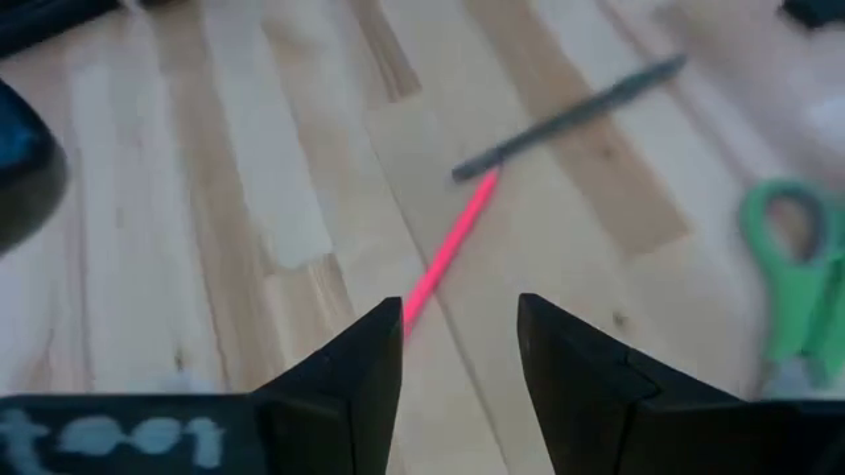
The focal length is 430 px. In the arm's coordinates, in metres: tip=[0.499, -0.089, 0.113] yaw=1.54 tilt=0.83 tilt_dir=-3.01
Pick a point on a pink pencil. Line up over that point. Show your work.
Pink pencil: pixel (417, 298)
Where the gripper would land: (487, 381)
Offset right in the image: about -0.033 m
Offset up in the image: about 0.041 m
Image right, in the arm's axes = (cos(yaw), sin(yaw)) = (cos(1.54), sin(1.54)) = (0.031, 1.000)
Image up, in the arm's axes = (-sin(yaw), cos(yaw)) = (-1.000, 0.031)
Move = offset right * image right + offset up * image up = -0.033 * (0.031, 1.000) + 0.041 * (-1.000, 0.031) = (-0.042, -0.032) m
New position = tip + move = (0.499, -0.089) + (-0.042, -0.032) = (0.457, -0.121) m
Distance to move = sqrt((-0.042)^2 + (-0.032)^2) = 0.053 m
Already lined up (within 0.02 m)? 0.053 >= 0.02, so no
